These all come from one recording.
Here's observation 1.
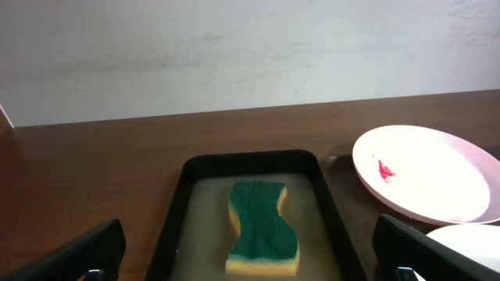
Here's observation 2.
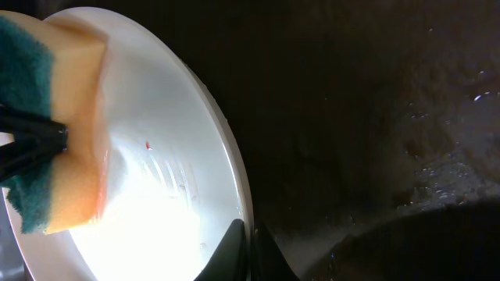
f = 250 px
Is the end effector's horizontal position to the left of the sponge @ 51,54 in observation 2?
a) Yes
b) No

b

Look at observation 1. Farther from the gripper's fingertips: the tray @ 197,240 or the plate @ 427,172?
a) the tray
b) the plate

b

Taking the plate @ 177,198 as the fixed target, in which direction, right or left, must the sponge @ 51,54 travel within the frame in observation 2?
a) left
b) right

b

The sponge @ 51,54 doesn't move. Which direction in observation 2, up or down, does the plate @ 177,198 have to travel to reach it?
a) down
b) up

b

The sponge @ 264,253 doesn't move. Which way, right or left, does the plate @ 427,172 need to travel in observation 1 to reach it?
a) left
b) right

a

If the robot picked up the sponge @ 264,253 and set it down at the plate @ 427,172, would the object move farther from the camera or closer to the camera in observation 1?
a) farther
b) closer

a

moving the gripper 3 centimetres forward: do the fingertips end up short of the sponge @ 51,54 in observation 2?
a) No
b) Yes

b

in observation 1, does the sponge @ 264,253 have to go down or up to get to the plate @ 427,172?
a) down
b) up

b

